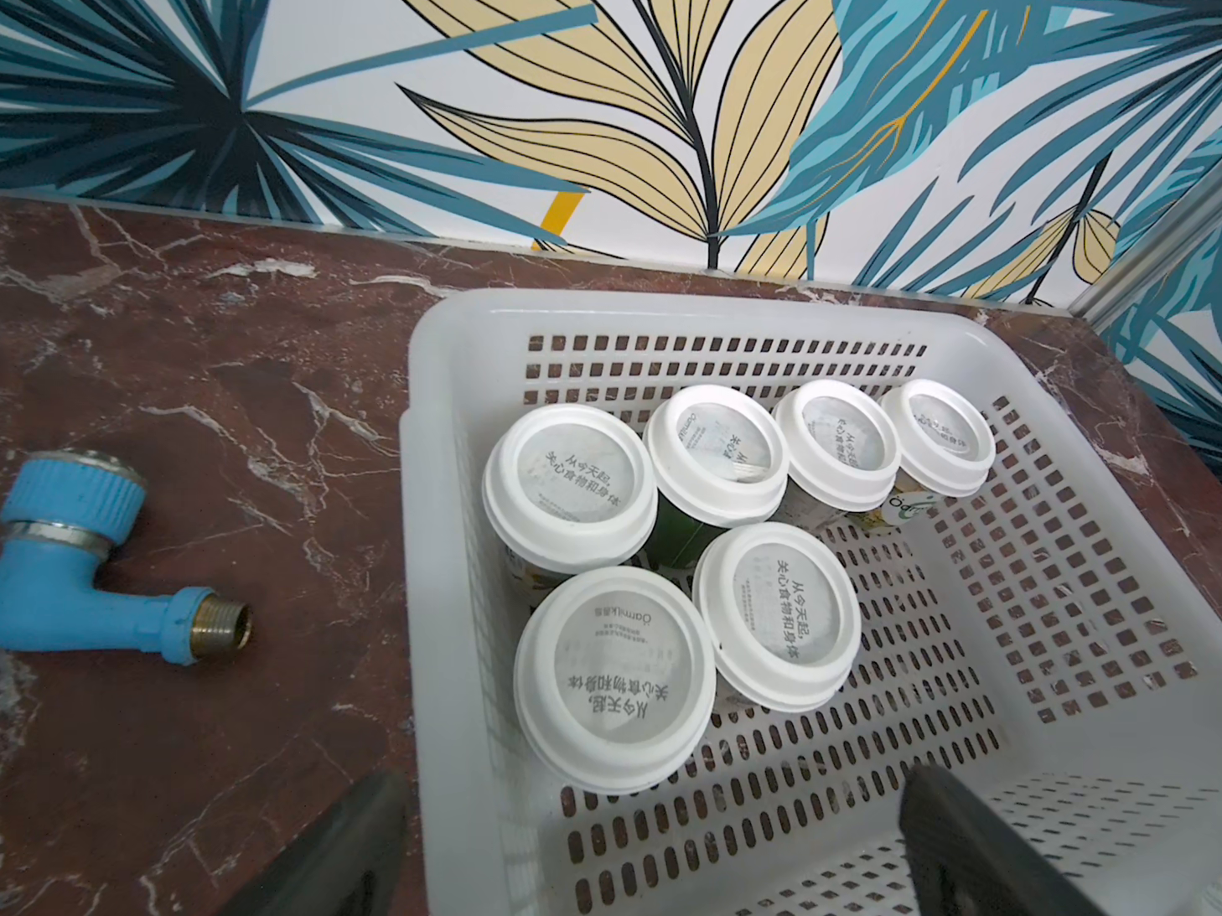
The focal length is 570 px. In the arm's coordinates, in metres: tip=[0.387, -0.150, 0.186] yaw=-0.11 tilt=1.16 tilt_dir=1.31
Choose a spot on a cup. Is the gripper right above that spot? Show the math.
Cup: pixel (617, 649)
Going straight down, the gripper lands at: (524, 871)
Offset right in the picture ≈ 0.018 m
Offset up in the picture ≈ 0.059 m
Picture right, in the arm's axes = (cos(yaw), sin(yaw)) = (cos(-0.11), sin(-0.11)) = (0.994, -0.110)
Picture up, in the arm's axes = (-sin(yaw), cos(yaw)) = (0.110, 0.994)
Move = offset right × picture right + offset up × picture up = 0.018 × (0.994, -0.110) + 0.059 × (0.110, 0.994) = (0.024, 0.057) m
Target = tip + move = (0.387, -0.150) + (0.024, 0.057) = (0.411, -0.093) m
Distance to move = √(0.024² + 0.057²) = 0.062 m
Lined up (within 0.02 m)? 0.062 ≥ 0.02, so no
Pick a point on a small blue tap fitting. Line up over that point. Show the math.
Small blue tap fitting: pixel (36, 604)
Going straight down, the gripper lands at: (524, 871)
Offset right in the picture ≈ -0.185 m
Offset up in the picture ≈ 0.071 m
Picture right, in the arm's axes = (cos(yaw), sin(yaw)) = (cos(-0.11), sin(-0.11)) = (0.994, -0.110)
Picture up, in the arm's axes = (-sin(yaw), cos(yaw)) = (0.110, 0.994)
Move = offset right × picture right + offset up × picture up = -0.185 × (0.994, -0.110) + 0.071 × (0.110, 0.994) = (-0.176, 0.091) m
Target = tip + move = (0.387, -0.150) + (-0.176, 0.091) = (0.211, -0.059) m
Distance to move = √((-0.176)² + 0.091²) = 0.198 m
Already lined up (within 0.02 m)? 0.198 ≥ 0.02, so no
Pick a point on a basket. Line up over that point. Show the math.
Basket: pixel (1053, 670)
Going straight down, the gripper lands at: (524, 871)
Offset right in the picture ≈ 0.281 m
Offset up in the picture ≈ 0.093 m
Picture right, in the arm's axes = (cos(yaw), sin(yaw)) = (cos(-0.11), sin(-0.11)) = (0.994, -0.110)
Picture up, in the arm's axes = (-sin(yaw), cos(yaw)) = (0.110, 0.994)
Move = offset right × picture right + offset up × picture up = 0.281 × (0.994, -0.110) + 0.093 × (0.110, 0.994) = (0.290, 0.062) m
Target = tip + move = (0.387, -0.150) + (0.290, 0.062) = (0.677, -0.088) m
Distance to move = √(0.290² + 0.062²) = 0.297 m
Already lined up (within 0.02 m)? 0.297 ≥ 0.02, so no
